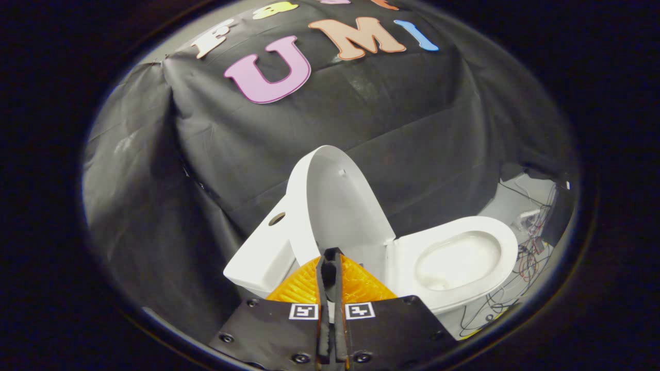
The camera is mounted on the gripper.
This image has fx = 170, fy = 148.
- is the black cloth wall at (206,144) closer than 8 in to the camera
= no
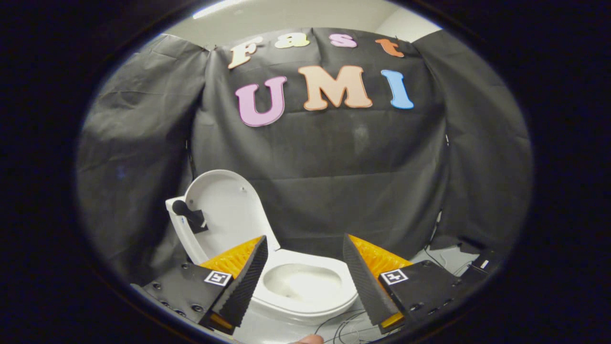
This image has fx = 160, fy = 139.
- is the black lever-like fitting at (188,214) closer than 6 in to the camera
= no
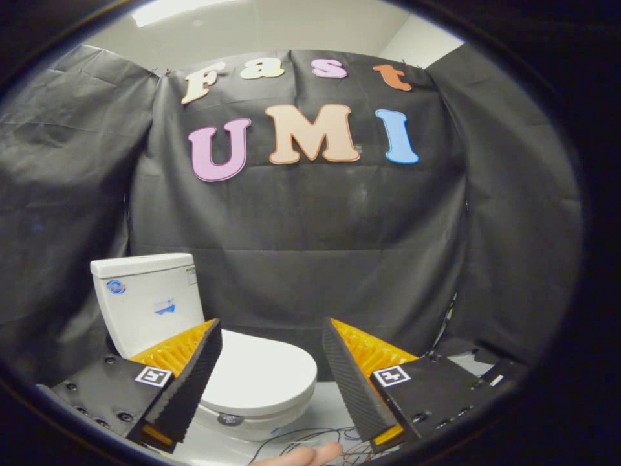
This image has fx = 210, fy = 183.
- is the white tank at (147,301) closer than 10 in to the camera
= no
